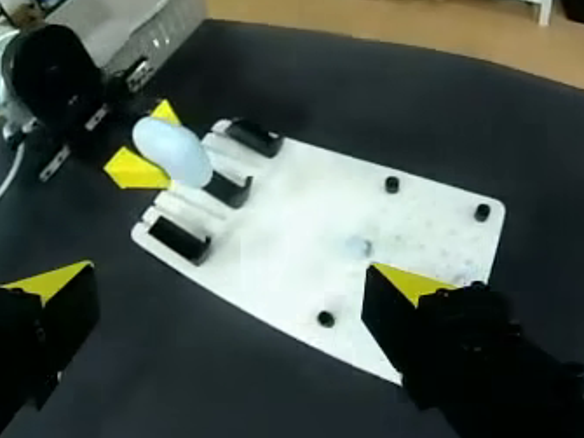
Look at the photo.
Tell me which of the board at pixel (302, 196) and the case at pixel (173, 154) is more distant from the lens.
The board.
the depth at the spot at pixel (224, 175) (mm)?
About 322 mm.
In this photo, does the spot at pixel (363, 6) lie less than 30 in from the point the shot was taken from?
No.
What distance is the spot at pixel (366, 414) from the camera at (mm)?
About 229 mm.
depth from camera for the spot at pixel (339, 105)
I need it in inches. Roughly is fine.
About 14 in.
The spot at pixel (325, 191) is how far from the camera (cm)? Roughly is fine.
About 32 cm.
